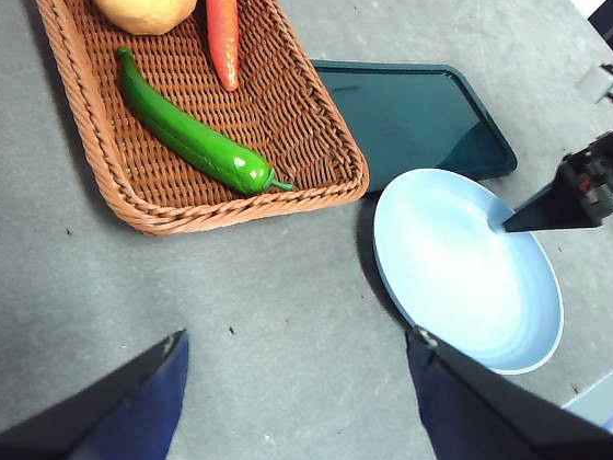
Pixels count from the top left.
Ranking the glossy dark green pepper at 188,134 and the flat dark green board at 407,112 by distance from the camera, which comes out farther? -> the flat dark green board
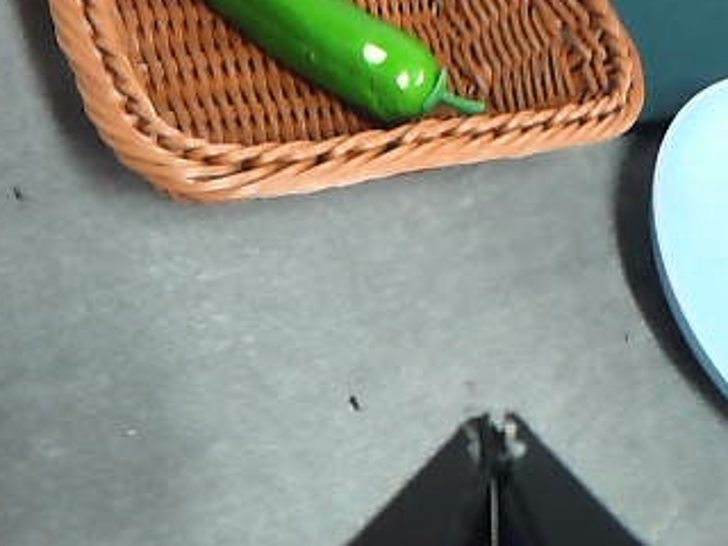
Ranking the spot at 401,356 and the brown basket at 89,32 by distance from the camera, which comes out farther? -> the spot at 401,356
